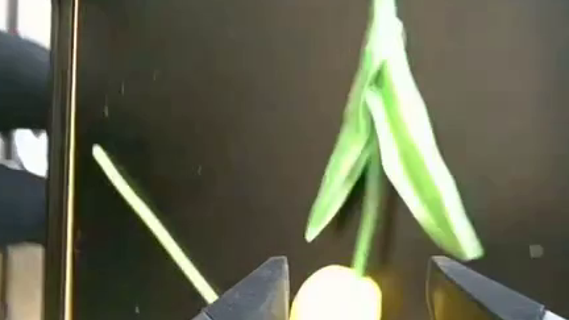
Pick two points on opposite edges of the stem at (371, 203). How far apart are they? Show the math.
Physical span ≈ 5.1 cm
Edge pixels: (359, 275), (379, 157)
Apparent span = √((379 - 359)² + (275 - 157)²) = 120 px
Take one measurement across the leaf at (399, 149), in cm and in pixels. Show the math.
Physical span ≈ 2.3 cm
Edge pixels: (380, 156), (434, 137)
Apparent span = √((434 - 380)² + (156 - 137)²) = 57 px
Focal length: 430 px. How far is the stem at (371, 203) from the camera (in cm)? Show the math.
Distance = focal length × physical span / apparent span = 430 × 5.1 / 120 = 18.3 cm
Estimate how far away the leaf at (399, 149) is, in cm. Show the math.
Distance = focal length × physical span / apparent span = 430 × 2.3 / 57 = 17.4 cm
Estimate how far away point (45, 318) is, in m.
0.264
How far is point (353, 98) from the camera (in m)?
0.188
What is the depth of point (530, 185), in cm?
15.8
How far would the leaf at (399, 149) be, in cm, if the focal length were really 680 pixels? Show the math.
Distance = focal length × physical span / apparent span = 680 × 2.3 / 57 = 27.4 cm
